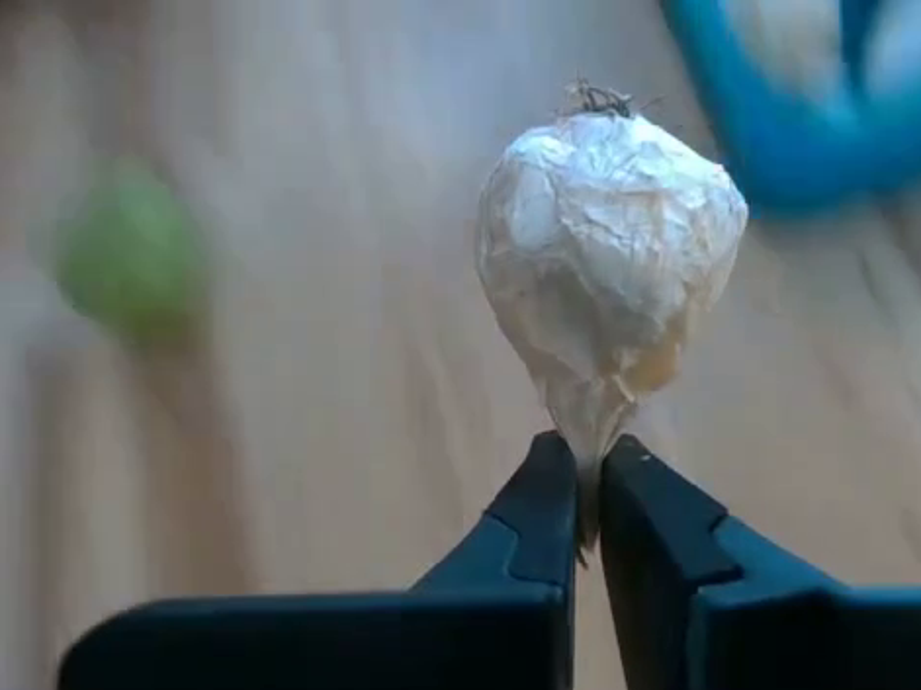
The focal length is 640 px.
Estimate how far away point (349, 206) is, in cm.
23.6
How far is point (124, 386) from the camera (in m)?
0.23
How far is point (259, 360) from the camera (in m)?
0.22
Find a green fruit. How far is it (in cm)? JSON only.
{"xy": [131, 255], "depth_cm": 21.6}
